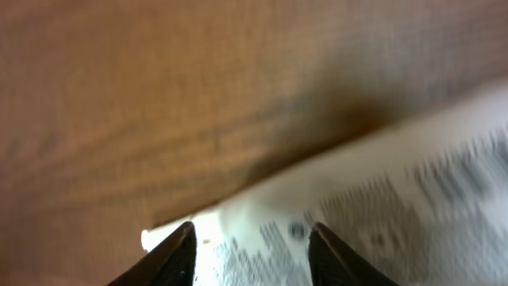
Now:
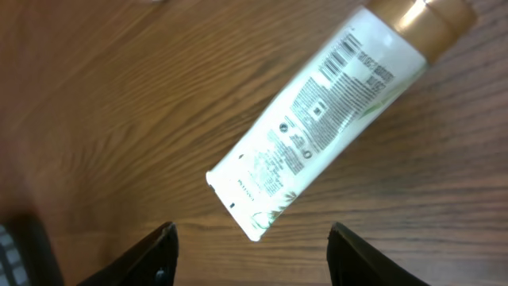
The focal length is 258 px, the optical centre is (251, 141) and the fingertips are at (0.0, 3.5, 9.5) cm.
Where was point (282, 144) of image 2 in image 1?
[288, 255]
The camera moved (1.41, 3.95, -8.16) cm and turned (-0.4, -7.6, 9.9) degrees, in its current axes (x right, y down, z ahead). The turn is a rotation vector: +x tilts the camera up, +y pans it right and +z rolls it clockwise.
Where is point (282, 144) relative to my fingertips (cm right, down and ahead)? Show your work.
Same point in image 1: (288, 255)
Lens distortion: small
Without the rotation = (288, 255) rotated by (0.4, 7.6, -9.9) degrees = (343, 245)
Parallax in y = 245 - 144 = 101 px
Pixels from centre = 245 - 141 = 104 px
Depth = (focal length * move down - pixels from centre * move ahead) / parallax = (258 * 3.95 - 104 * (-8.16)) / 101 = (1019.1 - (-848.64)) / 101 = 1867.74 / 101 = 18.5 cm
Right of the camera = (x - centre x) * depth / focal length = (282 - 251) * 18.5 / 258 = 2.2 cm
Down from the camera = (y - centre y) * depth / focal length = (144 - 141) * 18.5 / 258 = 0.2 cm
From the fingertips = (right, down, depth) - fingertips = (2.2, 0.2, 18.5) - (0.0, 3.5, 9.5) = (2.2, -3.3, 9.0) cm
If I closed now, would that point be between the fingertips? no
